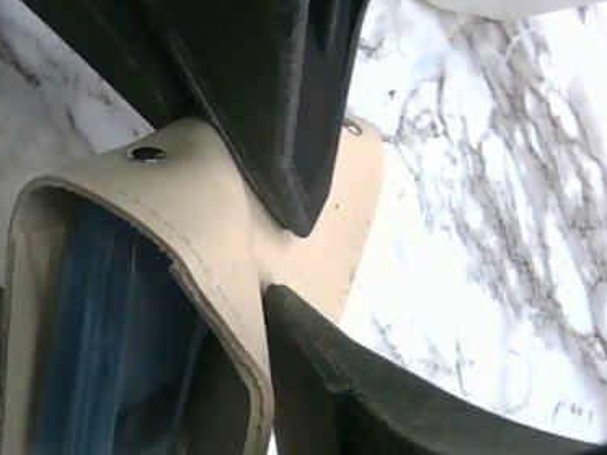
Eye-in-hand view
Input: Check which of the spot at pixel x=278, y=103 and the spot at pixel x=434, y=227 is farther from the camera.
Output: The spot at pixel x=434, y=227
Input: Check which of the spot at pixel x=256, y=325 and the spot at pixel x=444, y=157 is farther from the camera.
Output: The spot at pixel x=444, y=157
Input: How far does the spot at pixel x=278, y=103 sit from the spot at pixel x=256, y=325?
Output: 34 millimetres
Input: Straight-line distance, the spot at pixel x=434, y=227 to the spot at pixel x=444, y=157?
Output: 31 millimetres
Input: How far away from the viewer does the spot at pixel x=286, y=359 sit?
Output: 102 millimetres
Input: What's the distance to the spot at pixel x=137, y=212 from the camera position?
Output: 99 millimetres
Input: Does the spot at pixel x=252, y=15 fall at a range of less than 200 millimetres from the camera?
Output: Yes
